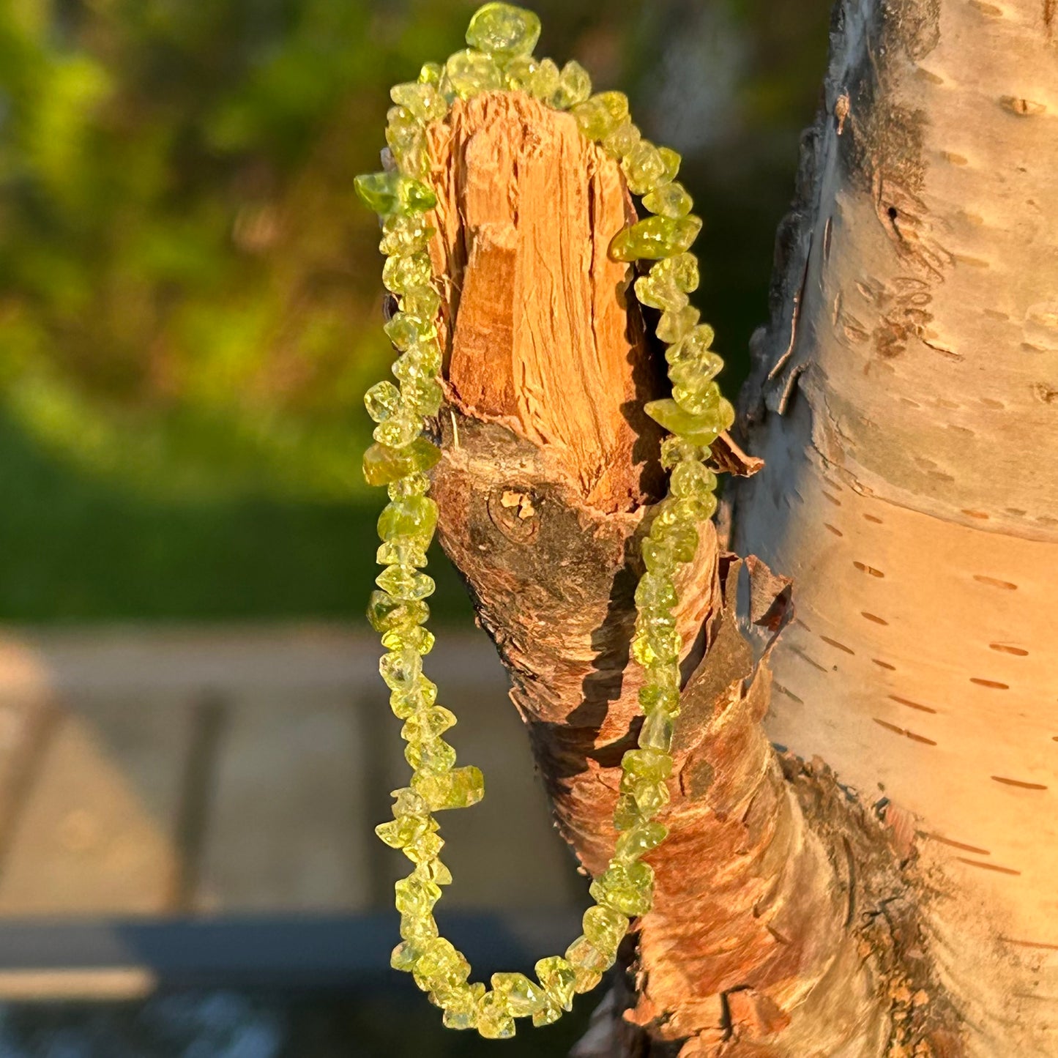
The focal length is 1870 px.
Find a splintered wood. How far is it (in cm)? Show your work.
Location: (545, 293)
Opposite edges: (485, 97), (608, 509)
Apparent size = √((608 − 485)² + (509 − 97)²) = 430 px
Actual size ≈ 3.6 cm
Depth = focal length × actual size / apparent size = 1870 × 3.6 / 430 = 15.7 cm
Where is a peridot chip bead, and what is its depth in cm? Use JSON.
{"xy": [655, 238], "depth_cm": 15.4}
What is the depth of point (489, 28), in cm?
15.4
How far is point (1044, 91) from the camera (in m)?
0.157
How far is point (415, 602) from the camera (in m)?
0.172
